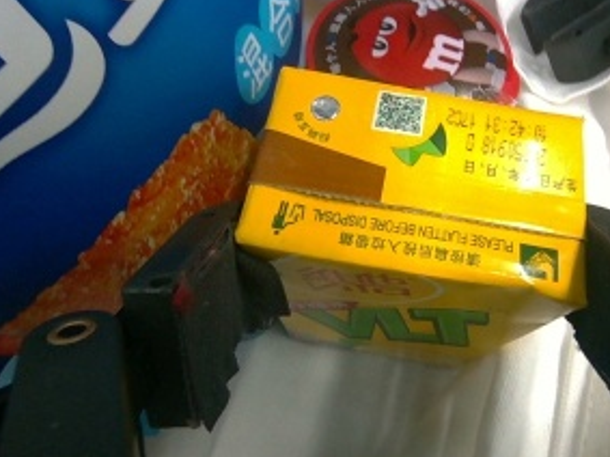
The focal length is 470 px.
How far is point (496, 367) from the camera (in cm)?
12.6
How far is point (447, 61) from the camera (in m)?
0.139
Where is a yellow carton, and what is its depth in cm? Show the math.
Location: (414, 212)
Opposite edges: (248, 194), (583, 254)
Apparent size = sqrt((583 - 248)**2 + (254 - 194)**2) = 340 px
Physical size ~ 6.0 cm
Depth = focal length * physical size / apparent size = 470 * 6.0 / 340 = 8.3 cm
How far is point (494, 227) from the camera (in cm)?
8.1
